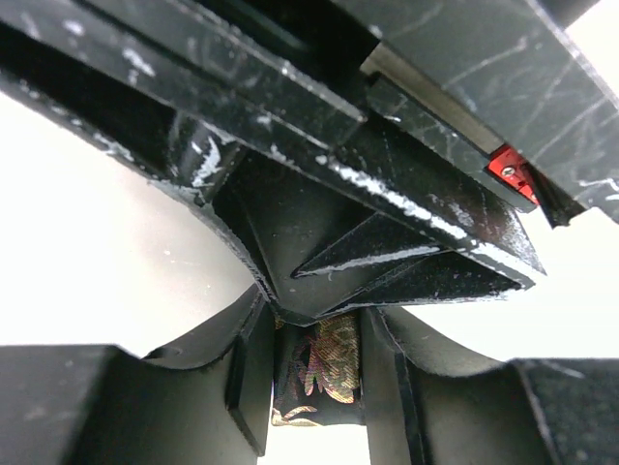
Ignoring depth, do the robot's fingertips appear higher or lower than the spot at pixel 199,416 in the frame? In the frame, the robot's fingertips appear higher than the spot at pixel 199,416.
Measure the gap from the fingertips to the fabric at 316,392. About 0.04 meters from the fabric at 316,392.
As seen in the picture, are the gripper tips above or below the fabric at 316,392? In the picture, the gripper tips are above the fabric at 316,392.
